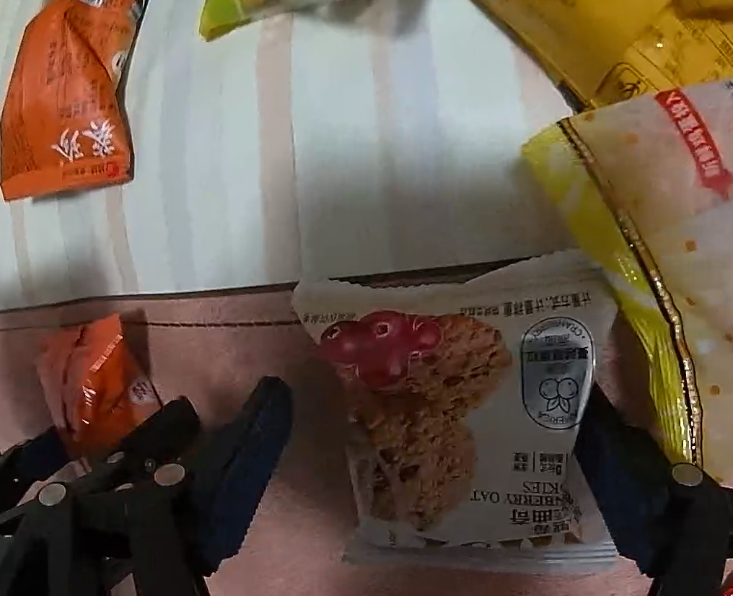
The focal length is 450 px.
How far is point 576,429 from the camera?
89 millimetres

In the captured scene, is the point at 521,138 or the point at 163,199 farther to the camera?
the point at 163,199

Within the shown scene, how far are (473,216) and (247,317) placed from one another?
0.266 feet

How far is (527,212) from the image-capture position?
0.105m

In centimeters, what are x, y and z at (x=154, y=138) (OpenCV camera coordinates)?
(-8.8, -6.2, 15.8)

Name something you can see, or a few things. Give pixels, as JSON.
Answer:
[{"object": "white cranberry oat cookie packet", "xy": [466, 412]}]

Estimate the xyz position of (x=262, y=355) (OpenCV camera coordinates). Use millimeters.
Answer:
(-35, 19, 146)

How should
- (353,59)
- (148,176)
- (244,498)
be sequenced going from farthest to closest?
1. (148,176)
2. (353,59)
3. (244,498)

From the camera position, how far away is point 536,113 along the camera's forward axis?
10.0 centimetres

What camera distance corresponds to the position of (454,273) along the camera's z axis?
11.5 centimetres

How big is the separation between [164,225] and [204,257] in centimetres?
2.6

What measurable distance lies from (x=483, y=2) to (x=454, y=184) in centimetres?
5.4

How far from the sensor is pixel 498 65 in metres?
0.102

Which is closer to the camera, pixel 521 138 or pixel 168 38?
pixel 521 138

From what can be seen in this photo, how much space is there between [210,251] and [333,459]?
0.082 meters

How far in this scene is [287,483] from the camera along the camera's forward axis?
0.150m

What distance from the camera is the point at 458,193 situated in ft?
0.364

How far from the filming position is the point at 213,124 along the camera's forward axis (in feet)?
0.469
